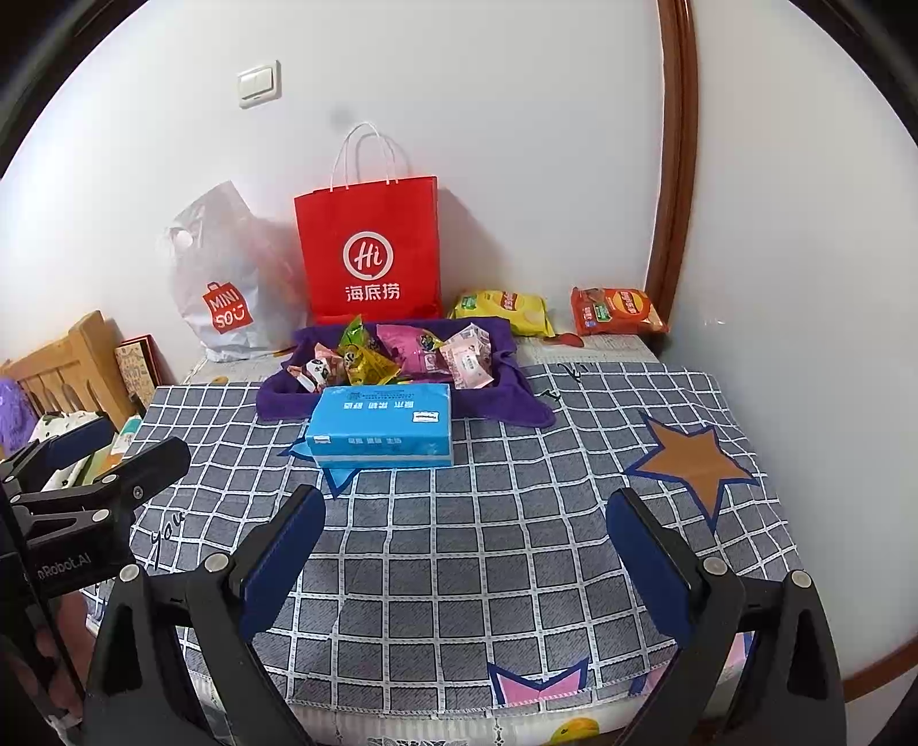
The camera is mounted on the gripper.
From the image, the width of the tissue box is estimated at 0.098 m.
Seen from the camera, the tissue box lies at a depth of 0.377 m.
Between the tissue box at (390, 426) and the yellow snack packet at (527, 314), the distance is 0.382 m.
